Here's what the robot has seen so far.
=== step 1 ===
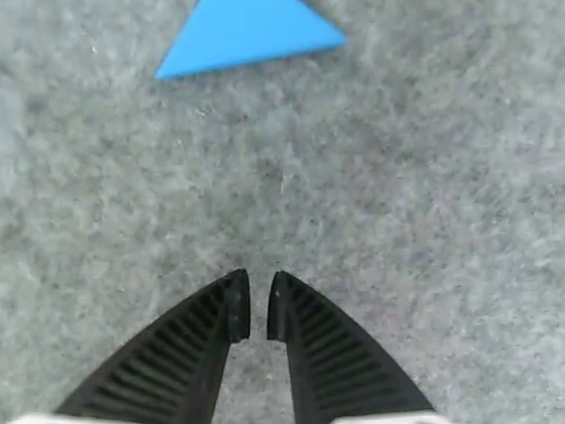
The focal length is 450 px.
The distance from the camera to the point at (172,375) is 9 cm.
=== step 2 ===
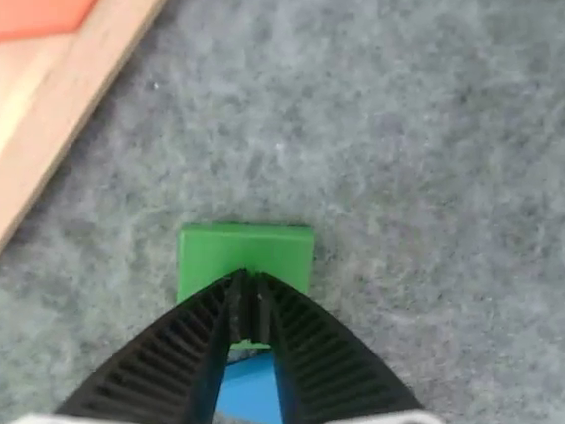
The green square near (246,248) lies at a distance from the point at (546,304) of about 10 cm.
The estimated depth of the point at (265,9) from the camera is 11 cm.
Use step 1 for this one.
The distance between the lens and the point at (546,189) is 14 cm.
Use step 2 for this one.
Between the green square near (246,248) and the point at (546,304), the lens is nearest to the green square near (246,248).
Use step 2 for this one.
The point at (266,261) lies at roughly 12 cm from the camera.
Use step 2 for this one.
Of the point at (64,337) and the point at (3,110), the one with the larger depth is the point at (64,337).
